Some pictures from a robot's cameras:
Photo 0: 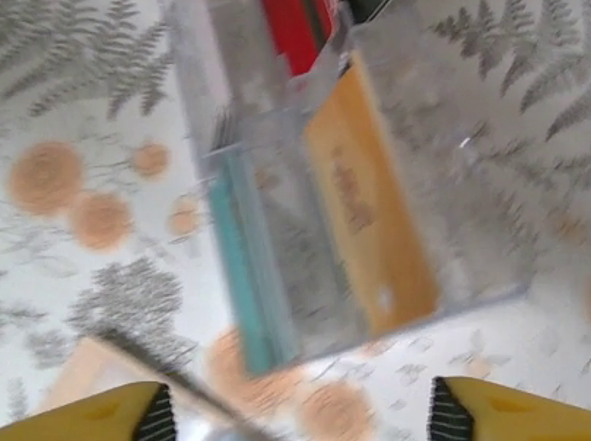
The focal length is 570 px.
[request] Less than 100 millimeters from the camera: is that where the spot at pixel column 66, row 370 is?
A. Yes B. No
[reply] B
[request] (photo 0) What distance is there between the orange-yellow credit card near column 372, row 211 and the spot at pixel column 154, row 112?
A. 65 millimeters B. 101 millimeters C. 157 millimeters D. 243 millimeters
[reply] C
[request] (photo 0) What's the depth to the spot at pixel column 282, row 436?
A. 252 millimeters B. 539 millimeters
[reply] A
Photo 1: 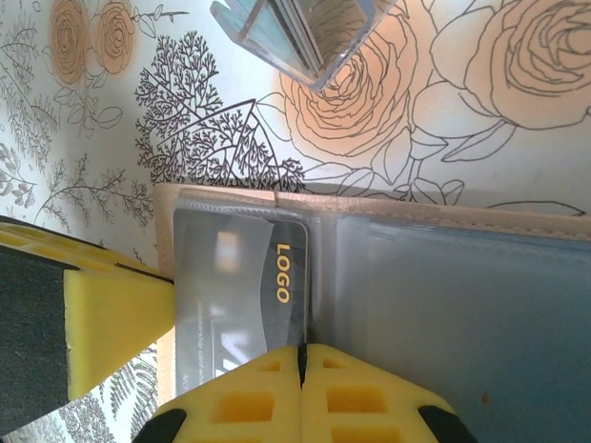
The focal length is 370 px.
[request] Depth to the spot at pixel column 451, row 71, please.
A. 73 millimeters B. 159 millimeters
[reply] A
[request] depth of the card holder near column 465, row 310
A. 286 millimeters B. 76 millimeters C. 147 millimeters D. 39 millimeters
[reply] B
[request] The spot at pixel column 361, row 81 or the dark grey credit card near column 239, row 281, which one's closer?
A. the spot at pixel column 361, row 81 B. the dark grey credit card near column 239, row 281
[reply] A
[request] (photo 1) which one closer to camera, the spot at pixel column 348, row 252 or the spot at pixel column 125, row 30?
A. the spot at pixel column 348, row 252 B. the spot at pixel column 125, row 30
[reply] A
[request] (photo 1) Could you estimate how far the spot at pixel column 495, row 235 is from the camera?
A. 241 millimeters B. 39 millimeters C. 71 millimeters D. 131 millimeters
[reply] C
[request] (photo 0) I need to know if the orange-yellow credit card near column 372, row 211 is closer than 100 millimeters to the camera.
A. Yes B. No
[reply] B
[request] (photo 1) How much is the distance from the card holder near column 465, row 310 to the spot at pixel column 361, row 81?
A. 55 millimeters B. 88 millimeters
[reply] A
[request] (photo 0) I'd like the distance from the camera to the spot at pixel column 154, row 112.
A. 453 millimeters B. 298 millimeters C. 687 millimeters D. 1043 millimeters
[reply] B
